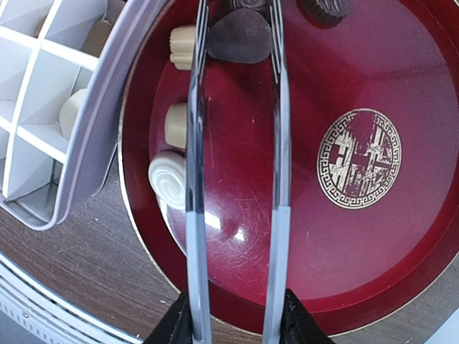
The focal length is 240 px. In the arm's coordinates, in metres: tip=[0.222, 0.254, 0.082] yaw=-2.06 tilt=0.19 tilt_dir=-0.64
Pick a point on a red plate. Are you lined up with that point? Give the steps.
Red plate: at (375, 78)
Spot straight below the gripper: (233, 228)
Error right in the picture ≈ 0.097 m
Error up in the picture ≈ 0.100 m
Picture right, in the arm's axes = (cos(yaw), sin(yaw)) = (cos(-2.06), sin(-2.06)) = (-0.470, -0.883)
Picture up, in the arm's axes = (-sin(yaw), cos(yaw)) = (0.883, -0.470)
Move = error right × picture right + error up × picture up = 0.097 × (-0.470, -0.883) + 0.100 × (0.883, -0.470) = (0.043, -0.133) m
Goal = tip + move = (0.222, 0.254) + (0.043, -0.133) = (0.265, 0.121) m
Length of the move = √(0.043² + (-0.133)²) = 0.140 m
Lined up (within 0.02 m)? 0.140 ≥ 0.02, so no
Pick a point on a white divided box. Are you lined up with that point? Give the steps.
White divided box: at (45, 67)
Spot straight below the gripper: (233, 228)
Error right in the picture ≈ -0.093 m
Error up in the picture ≈ 0.106 m
Picture right, in the arm's axes = (cos(yaw), sin(yaw)) = (cos(-2.06), sin(-2.06)) = (-0.470, -0.883)
Picture up, in the arm's axes = (-sin(yaw), cos(yaw)) = (0.883, -0.470)
Move = error right × picture right + error up × picture up = -0.093 × (-0.470, -0.883) + 0.106 × (0.883, -0.470) = (0.137, 0.032) m
Goal = tip + move = (0.222, 0.254) + (0.137, 0.032) = (0.359, 0.286) m
Length of the move = √(0.137² + 0.032²) = 0.141 m
Lined up (within 0.02 m)? 0.141 ≥ 0.02, so no
